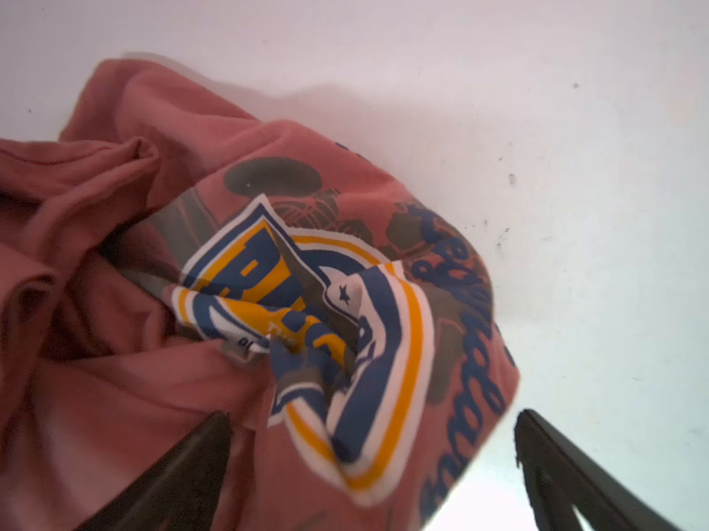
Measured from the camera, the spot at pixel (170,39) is 17.7 cm away.
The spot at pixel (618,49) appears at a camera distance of 14.5 cm.
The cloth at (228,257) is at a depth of 11.7 cm.
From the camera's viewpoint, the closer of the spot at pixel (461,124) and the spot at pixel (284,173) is the spot at pixel (284,173).
